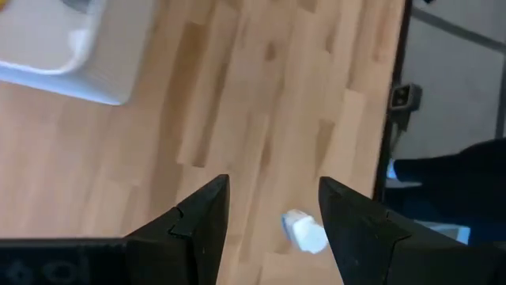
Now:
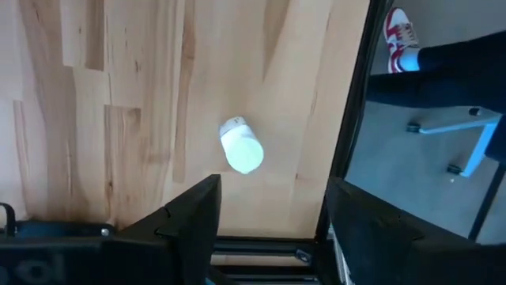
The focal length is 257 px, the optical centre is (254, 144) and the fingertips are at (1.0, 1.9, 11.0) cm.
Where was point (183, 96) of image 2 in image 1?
[258, 191]
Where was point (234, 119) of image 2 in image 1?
[294, 210]
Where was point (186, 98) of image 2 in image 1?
[260, 192]
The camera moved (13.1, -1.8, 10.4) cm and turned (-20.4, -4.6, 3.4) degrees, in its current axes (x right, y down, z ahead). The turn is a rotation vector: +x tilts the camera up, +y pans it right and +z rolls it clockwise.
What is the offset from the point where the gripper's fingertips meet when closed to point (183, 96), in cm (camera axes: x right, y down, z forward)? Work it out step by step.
Match in image 1: (258, 191)
Lens distortion: small
With the camera's turn undone = (258, 191) rotated by (20.4, 4.6, -3.4) degrees = (279, 98)
Disparity in x = 279 - 183 = 96 px
Pixels from centre = 279 - 254 = 25 px
Depth = (focal length * move right - pixels from centre * move ahead) / disparity = (257 * 13.1 - 25 * 10.4) / 96 = (3366.7 - 260) / 96 = 3106.7 / 96 = 32.4 cm
Right of the camera = (x - centre x) * depth / focal length = (183 - 254) * 32.4 / 257 = -9.0 cm
Down from the camera = (y - centre y) * depth / focal length = (96 - 144) * 32.4 / 257 = -6.1 cm
Offset = (right, down, depth) - fingertips = (-9.0, -6.1, 32.4) - (1.0, 1.9, 11.0) = (-10.0, -8.0, 21.4) cm
Between the fingers? no
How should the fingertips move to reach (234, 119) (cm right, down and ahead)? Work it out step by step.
Match in image 1: (294, 210)
Lens distortion: small
With the camera's turn undone = (294, 210) rotated by (20.4, 4.6, -3.4) degrees = (315, 114)
Disparity in x = 315 - 234 = 81 px
Pixels from centre = 315 - 254 = 61 px
Depth = (focal length * move right - pixels from centre * move ahead) / disparity = (257 * 13.1 - 61 * 10.4) / 81 = (3366.7 - 634.4) / 81 = 2732.3 / 81 = 33.7 cm
Right of the camera = (x - centre x) * depth / focal length = (234 - 254) * 33.7 / 257 = -2.6 cm
Down from the camera = (y - centre y) * depth / focal length = (119 - 144) * 33.7 / 257 = -3.3 cm
Offset = (right, down, depth) - fingertips = (-2.6, -3.3, 33.7) - (1.0, 1.9, 11.0) = (-3.6, -5.2, 22.7) cm
Between the fingers? no
